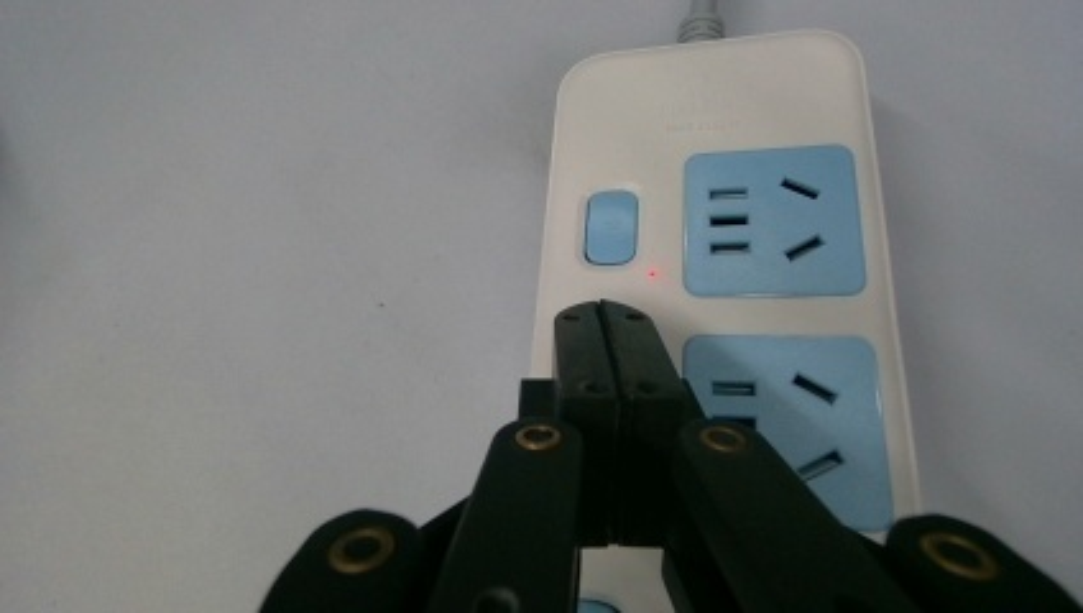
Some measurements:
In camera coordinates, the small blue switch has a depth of 5in.
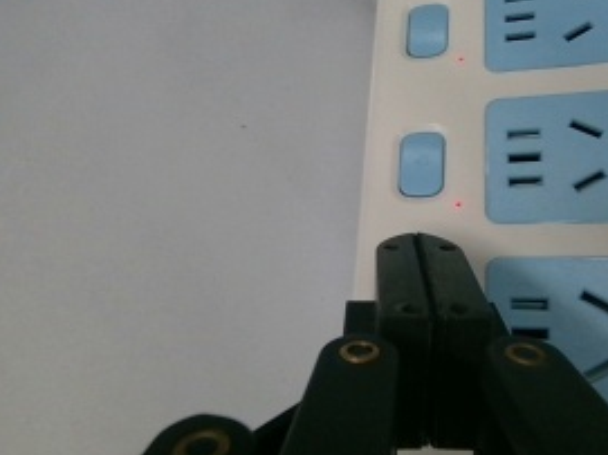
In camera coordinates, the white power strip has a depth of 5in.
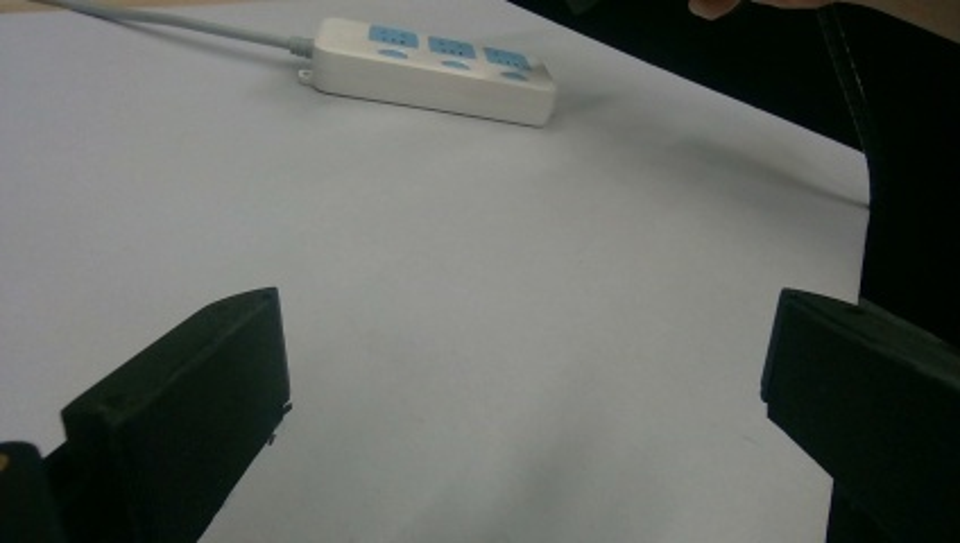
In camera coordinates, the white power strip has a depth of 12in.
